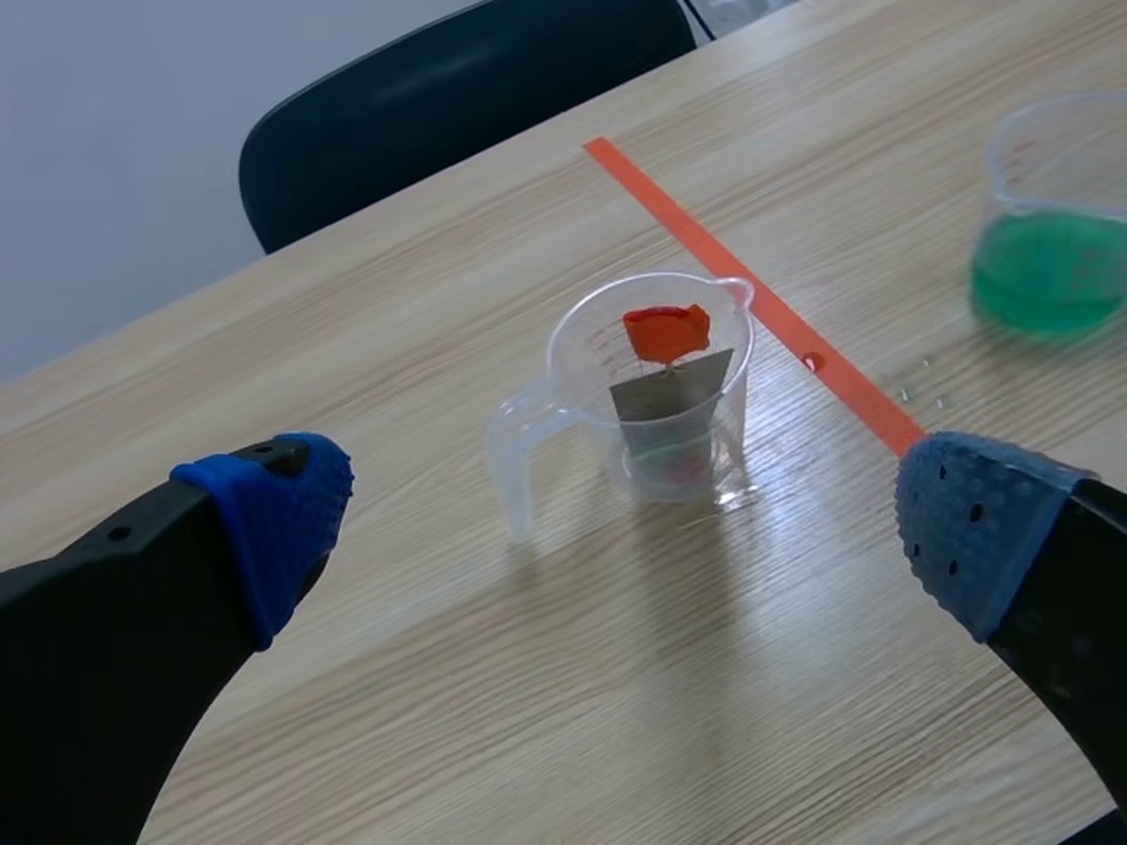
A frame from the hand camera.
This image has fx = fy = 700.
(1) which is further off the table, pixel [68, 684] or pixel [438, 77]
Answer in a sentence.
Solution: It's pixel [68, 684].
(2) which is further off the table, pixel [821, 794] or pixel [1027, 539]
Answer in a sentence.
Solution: Pixel [1027, 539] is higher.
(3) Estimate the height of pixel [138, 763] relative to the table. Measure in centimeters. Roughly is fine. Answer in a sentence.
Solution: Its height is 24cm.
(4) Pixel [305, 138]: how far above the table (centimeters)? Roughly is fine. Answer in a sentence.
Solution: Its height is 5cm.
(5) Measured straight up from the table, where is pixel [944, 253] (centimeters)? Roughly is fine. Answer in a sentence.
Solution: Its height is 0cm.
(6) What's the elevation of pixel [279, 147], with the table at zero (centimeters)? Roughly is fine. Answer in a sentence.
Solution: It's 5cm up.
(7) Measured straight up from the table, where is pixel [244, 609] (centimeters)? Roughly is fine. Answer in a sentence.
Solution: Its height is 23cm.
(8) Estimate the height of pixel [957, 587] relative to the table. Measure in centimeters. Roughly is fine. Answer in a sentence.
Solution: It's 21cm up.
